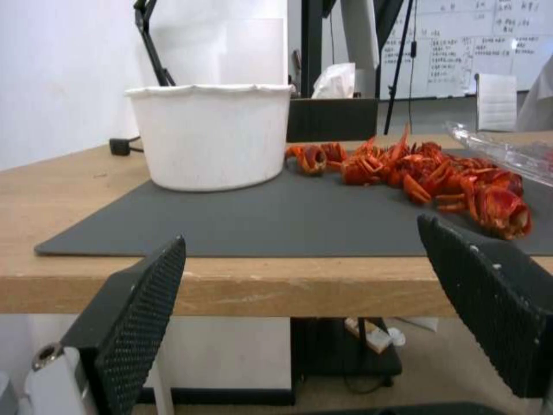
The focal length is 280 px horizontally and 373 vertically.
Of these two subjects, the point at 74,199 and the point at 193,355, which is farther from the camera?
the point at 193,355

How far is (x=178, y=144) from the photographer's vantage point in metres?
0.31

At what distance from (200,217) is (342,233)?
12.8 cm

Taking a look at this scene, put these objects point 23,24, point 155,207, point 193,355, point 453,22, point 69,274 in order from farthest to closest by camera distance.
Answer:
point 453,22
point 193,355
point 23,24
point 155,207
point 69,274

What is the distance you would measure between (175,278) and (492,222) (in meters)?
0.22

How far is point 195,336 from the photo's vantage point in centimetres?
100.3

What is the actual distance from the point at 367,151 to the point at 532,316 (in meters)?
0.30

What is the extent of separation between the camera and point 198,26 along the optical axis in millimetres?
753

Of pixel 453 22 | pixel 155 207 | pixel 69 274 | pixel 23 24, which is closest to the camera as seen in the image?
pixel 69 274

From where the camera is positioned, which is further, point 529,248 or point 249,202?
point 249,202

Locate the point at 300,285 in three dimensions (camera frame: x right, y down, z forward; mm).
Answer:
(16, 35, 176)

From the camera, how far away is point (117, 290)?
3.16 inches

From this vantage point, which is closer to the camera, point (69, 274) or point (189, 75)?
point (69, 274)

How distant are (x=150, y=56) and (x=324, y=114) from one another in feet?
1.42

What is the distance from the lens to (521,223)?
196 mm

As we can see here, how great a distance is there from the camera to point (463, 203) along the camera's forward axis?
0.777 feet

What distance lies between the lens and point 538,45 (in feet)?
7.34

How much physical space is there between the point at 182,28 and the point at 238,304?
0.75m

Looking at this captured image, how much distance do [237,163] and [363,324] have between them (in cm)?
112.1

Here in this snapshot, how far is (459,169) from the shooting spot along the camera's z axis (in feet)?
0.86

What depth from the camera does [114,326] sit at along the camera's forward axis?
0.07 meters

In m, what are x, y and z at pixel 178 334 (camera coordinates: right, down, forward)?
(-0.350, 0.335, 1.004)

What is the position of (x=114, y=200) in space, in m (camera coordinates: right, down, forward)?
(-0.177, -0.007, 0.306)
